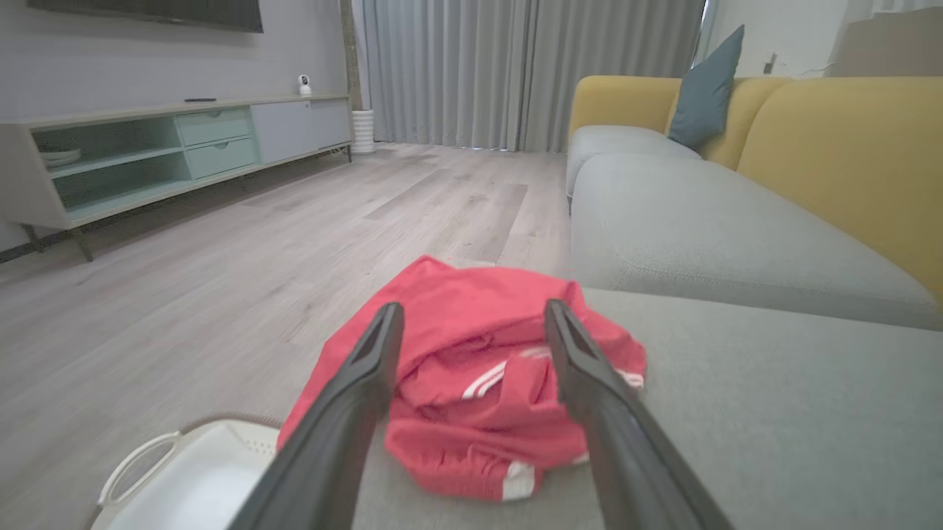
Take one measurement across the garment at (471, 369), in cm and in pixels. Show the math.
True span ≈ 17.7 cm
Edges: (436, 491), (501, 268)
Span in pixels = √((501 - 436)² + (491 - 268)²) = 232 px
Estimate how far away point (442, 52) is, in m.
3.434
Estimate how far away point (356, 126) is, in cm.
307.1
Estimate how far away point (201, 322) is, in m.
1.002
